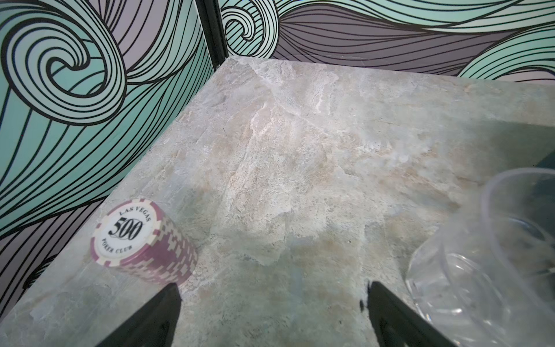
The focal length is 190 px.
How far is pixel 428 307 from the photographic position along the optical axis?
0.142m

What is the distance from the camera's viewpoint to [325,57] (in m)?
0.373

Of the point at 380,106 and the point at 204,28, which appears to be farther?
the point at 204,28

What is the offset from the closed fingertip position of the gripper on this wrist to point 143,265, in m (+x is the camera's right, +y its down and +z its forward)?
(-0.076, -0.003, 0.021)

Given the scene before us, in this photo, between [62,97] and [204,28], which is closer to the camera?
[62,97]

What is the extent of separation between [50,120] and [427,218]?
384 mm

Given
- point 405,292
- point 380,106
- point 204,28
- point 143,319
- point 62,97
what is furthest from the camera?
point 204,28

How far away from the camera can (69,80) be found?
20.8 cm

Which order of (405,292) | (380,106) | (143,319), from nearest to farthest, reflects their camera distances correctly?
(143,319), (405,292), (380,106)

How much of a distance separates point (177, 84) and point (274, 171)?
260mm

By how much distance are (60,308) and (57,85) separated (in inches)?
7.83

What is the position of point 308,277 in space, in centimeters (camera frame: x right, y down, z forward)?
(2.9, 7.5, 15.8)

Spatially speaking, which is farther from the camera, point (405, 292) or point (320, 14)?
point (320, 14)

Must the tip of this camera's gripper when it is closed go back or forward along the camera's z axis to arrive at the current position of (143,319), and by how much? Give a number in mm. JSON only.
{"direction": "back", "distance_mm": 25}

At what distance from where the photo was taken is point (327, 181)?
0.210 m

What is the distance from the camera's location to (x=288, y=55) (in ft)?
1.296

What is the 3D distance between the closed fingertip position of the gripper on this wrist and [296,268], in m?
0.074

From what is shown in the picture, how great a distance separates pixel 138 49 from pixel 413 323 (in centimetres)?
37.9

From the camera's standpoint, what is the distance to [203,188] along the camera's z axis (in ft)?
0.699

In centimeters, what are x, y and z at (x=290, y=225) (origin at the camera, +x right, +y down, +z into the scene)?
(1.6, 4.1, 18.4)

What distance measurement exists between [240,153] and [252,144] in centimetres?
2.1

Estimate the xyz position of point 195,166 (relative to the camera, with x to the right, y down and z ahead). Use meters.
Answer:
(-0.093, -0.013, 0.232)

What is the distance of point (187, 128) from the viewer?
0.273m

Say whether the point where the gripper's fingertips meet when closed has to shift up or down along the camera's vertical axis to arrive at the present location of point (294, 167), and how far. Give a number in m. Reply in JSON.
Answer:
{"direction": "up", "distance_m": 0.062}

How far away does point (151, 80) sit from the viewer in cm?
29.8

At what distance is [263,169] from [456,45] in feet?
1.199

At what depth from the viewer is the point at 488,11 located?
275 millimetres
